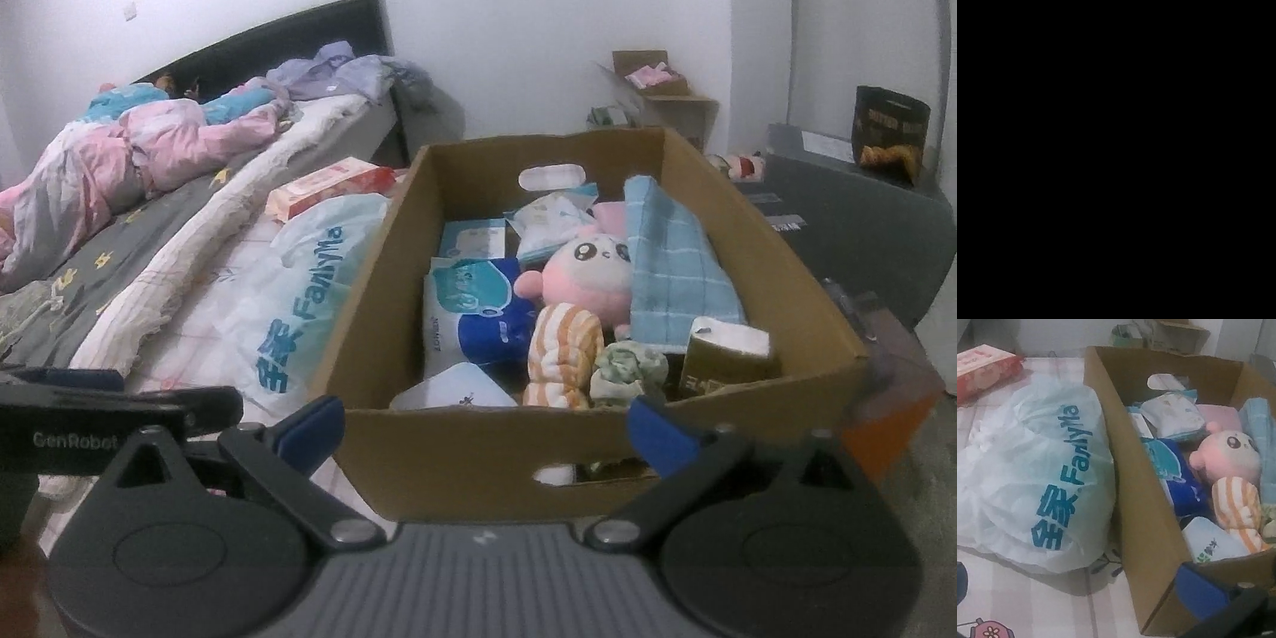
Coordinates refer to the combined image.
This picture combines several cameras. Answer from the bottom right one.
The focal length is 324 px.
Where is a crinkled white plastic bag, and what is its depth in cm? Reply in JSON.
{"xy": [1034, 471], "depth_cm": 26.8}
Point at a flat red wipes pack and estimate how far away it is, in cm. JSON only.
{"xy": [972, 371], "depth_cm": 52.6}
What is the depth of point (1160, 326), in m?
1.58
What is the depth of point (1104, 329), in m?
1.96
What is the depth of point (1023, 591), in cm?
29.0
